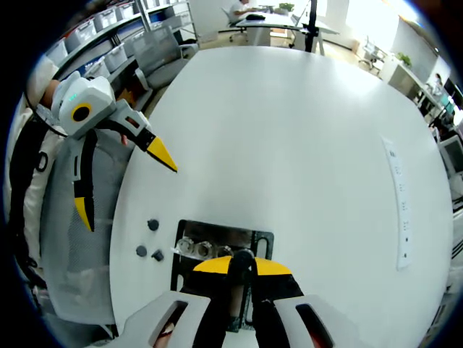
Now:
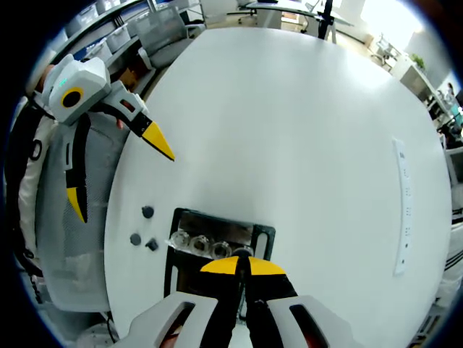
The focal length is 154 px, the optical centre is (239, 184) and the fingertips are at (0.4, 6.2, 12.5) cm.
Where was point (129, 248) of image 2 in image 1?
[135, 260]
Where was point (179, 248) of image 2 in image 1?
[184, 254]
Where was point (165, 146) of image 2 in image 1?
[168, 158]
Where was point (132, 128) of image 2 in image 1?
[137, 143]
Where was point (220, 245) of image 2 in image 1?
[222, 249]
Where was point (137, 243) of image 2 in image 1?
[143, 254]
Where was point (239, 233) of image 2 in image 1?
[239, 237]
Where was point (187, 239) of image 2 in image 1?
[192, 246]
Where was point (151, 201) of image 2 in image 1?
[156, 214]
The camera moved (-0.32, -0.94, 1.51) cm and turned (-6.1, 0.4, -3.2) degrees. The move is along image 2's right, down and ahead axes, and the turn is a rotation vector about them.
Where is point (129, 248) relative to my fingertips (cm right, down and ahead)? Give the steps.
Match in image 1: (135, 260)
Lens distortion: too large to triangulate
Depth by eye ~ 19.4 cm
Right of the camera ~ -18.4 cm
Down from the camera ~ 10.8 cm
From the fingertips = (right, down, depth) - fingertips = (-18.4, 10.8, 19.4) - (0.4, 6.2, 12.5) = (-18.8, 4.6, 6.9) cm
If I closed now, would that point be between the fingertips? no
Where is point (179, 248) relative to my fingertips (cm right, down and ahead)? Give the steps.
Match in image 1: (184, 254)
Lens distortion: significant, but it mostly cancels in the depth
Corrected for the turn = (184, 254) rotated by (6.1, -0.4, 3.2) degrees = (182, 232)
Parallax in y = 232 - 248 = -16 px
Pixels from centre = 232 - 184 = 48 px
Depth = (focal length * move down - pixels from centre * move ahead) / parallax = (154 * (-0.94) - 48 * 1.51) / (-16) = (-144.76 - 72.48) / (-16) = -217.24 / (-16) = 13.6 cm
Right of the camera ~ -6.0 cm
Down from the camera ~ 6.4 cm
From the fingertips = (right, down, depth) - fingertips = (-6.0, 6.4, 13.6) - (0.4, 6.2, 12.5) = (-6.4, 0.2, 1.1) cm
If I closed now, would that point be between the fingertips? no
